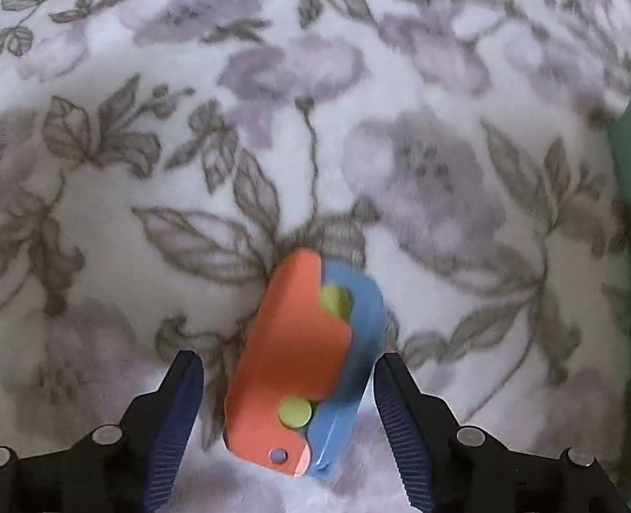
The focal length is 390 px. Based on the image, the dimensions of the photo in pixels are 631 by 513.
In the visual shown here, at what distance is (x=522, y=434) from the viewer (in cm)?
13.4

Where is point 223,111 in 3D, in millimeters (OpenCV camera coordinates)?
(-40, -64, 161)

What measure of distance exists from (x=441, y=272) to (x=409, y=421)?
2.89 inches

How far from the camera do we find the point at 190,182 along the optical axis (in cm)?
15.2

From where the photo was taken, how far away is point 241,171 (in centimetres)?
15.4

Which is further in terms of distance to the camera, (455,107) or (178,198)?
(455,107)

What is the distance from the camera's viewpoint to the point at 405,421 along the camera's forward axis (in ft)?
0.304

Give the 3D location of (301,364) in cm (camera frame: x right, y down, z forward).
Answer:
(-0.4, 3.3, 11.6)

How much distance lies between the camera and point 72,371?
0.420 feet

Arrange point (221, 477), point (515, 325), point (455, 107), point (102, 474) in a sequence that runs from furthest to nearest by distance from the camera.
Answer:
point (455, 107) → point (515, 325) → point (221, 477) → point (102, 474)

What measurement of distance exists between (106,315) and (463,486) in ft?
0.436

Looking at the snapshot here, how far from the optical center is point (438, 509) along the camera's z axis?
64mm

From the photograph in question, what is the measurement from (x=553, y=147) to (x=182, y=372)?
0.638ft

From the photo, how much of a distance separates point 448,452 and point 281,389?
55 millimetres

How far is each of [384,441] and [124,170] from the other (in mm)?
150

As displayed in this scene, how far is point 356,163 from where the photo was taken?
158 millimetres

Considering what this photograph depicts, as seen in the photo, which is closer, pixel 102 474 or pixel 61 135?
pixel 102 474

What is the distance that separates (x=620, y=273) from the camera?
156mm

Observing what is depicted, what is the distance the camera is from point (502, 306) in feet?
0.483

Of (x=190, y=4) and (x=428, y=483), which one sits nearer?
(x=428, y=483)

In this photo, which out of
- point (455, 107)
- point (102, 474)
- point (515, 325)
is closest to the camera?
point (102, 474)

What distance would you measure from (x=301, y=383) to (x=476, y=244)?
0.091 metres

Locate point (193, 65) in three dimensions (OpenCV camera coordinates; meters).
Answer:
(-0.057, -0.093, 0.168)
